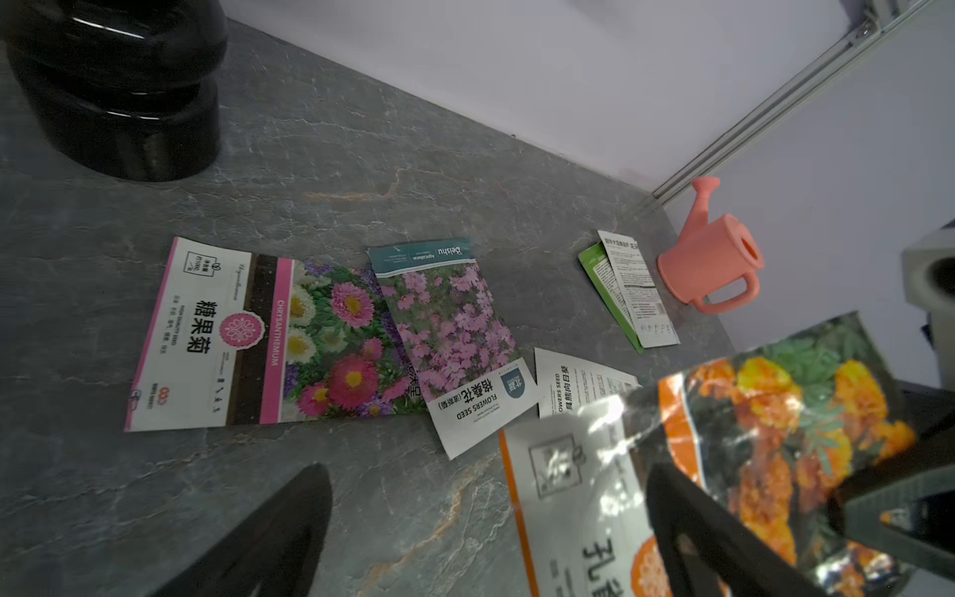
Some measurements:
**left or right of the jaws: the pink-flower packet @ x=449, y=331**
Left.

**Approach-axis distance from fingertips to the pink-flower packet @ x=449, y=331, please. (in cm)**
Approximately 19.3 cm.

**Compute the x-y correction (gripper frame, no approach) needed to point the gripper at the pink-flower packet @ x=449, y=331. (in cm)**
Left: 2.8 cm, down: 7.6 cm.

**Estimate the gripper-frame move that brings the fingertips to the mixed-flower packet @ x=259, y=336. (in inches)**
Left: 5.8 in, down: 1.4 in, forward: 4.9 in.

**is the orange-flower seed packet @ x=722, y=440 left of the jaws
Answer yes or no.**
No.

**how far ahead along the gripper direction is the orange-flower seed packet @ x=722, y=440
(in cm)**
Approximately 2.0 cm.

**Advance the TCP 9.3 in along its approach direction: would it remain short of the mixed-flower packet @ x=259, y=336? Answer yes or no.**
No.

